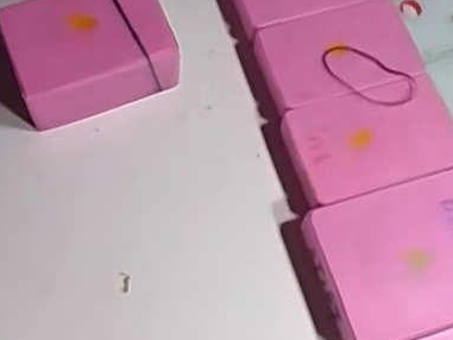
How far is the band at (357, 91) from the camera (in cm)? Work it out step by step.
Opposite edges: (322, 53), (412, 100)
Physical span ≈ 4.5 cm
Span in pixels = √((412 − 322)² + (100 − 53)²) = 102 px
Focal length ≈ 690 px
Depth = focal length × physical span / span in pixels = 690 × 4.5 / 102 = 30.4 cm
